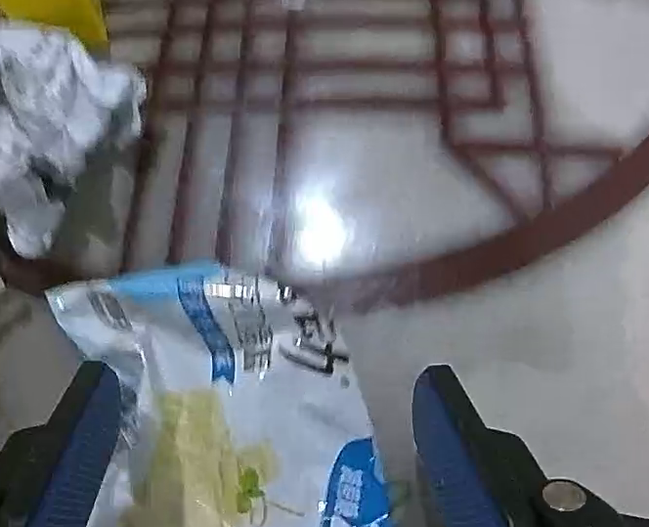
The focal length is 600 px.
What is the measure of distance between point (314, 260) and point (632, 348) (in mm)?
94

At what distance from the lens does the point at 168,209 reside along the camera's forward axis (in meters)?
0.175

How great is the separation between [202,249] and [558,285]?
101 mm

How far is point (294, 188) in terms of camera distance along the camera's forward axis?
17.4cm

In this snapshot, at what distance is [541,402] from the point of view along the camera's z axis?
15.0 centimetres

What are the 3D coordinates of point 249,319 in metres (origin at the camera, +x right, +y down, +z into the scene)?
(-0.018, 0.013, 0.143)

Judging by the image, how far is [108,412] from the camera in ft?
0.360

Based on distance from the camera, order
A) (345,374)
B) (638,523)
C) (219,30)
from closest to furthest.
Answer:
(638,523) < (345,374) < (219,30)

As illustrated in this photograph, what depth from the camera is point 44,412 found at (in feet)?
0.520

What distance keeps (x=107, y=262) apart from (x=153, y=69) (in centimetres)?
6.9

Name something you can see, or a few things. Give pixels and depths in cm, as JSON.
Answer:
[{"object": "blue-white wrapper", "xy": [226, 457], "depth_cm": 13.9}, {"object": "littered bench", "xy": [601, 322], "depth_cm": 15.4}]

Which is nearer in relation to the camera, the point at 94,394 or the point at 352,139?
the point at 94,394

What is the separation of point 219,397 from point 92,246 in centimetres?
6.6

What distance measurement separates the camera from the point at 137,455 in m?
0.137

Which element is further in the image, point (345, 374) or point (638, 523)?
point (345, 374)

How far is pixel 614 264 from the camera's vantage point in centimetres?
15.9

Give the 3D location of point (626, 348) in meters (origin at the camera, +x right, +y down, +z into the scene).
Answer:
(0.084, 0.024, 0.152)

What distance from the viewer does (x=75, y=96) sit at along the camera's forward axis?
14.9 centimetres
